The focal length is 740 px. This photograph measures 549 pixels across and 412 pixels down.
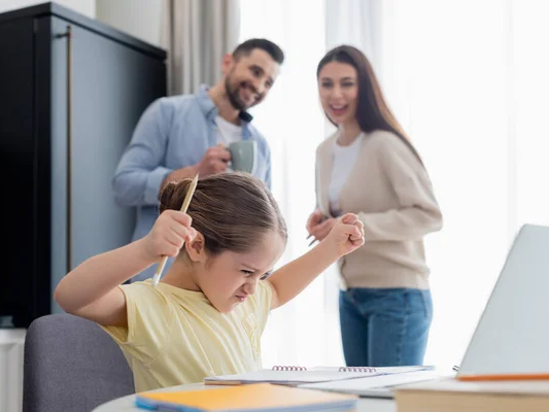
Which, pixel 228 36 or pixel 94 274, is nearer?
pixel 94 274

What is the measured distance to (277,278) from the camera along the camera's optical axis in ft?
4.84

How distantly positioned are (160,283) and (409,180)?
1090 millimetres

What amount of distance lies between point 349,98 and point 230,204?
3.87 feet

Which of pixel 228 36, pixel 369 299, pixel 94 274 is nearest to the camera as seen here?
pixel 94 274

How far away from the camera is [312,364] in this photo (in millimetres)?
2862

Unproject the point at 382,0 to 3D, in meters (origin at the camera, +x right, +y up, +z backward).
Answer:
(0.42, 0.80, -2.88)

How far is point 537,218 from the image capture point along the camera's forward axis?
2.56 metres

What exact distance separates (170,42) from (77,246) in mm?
1118

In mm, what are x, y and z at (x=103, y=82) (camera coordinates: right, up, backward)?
(-654, 471, -2816)

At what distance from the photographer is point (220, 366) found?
1188 millimetres

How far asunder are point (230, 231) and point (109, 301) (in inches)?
9.8

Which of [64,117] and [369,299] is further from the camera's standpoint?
[64,117]

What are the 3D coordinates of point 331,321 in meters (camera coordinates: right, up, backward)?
(0.22, -0.45, -2.85)

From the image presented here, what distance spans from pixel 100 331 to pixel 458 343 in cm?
176

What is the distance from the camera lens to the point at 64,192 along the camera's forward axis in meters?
2.58

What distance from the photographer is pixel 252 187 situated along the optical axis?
126 cm

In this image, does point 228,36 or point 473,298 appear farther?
point 228,36

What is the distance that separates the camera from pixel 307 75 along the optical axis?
3.00 m

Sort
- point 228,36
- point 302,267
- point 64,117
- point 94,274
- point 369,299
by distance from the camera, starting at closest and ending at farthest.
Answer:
1. point 94,274
2. point 302,267
3. point 369,299
4. point 64,117
5. point 228,36

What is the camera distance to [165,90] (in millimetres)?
3169

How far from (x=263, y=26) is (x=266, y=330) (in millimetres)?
1267

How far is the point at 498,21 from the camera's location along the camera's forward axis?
106 inches
